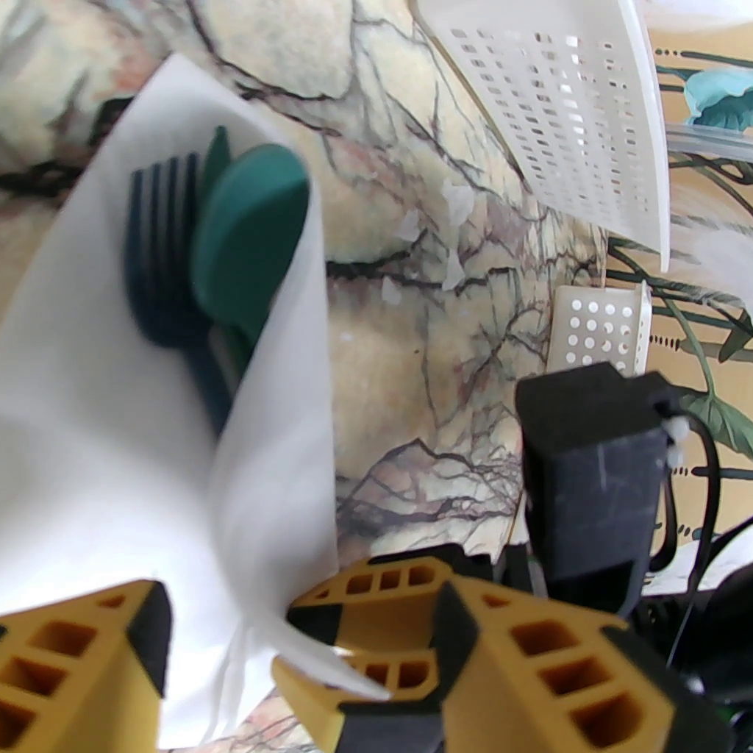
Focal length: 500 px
Question: gripper too close to the dark teal fork at pixel x=161, y=249. which way should it move sideways, left or right?
Answer: right

Question: is the matching spoon at pixel x=248, y=240 down or up from the white paper napkin at pixel x=98, y=472 in the photo? one word answer
Answer: up

Question: In this wrist camera shot, should the white paper napkin at pixel x=98, y=472 be moved to the right or to the left to line up with the gripper?
Answer: right

Question: Which way, up or down in the image, would the dark teal fork at pixel x=161, y=249 have to slide to end up at the white paper napkin at pixel x=98, y=472?
Answer: down

Question: To bring the white paper napkin at pixel x=98, y=472 to the matching spoon at pixel x=248, y=240, should the robot move it toward the left or the right side of the image?
Answer: right

Question: Would the fingertips undershoot the dark teal fork at pixel x=161, y=249 if the gripper advanced 1 inch? Answer yes or no.
Answer: yes

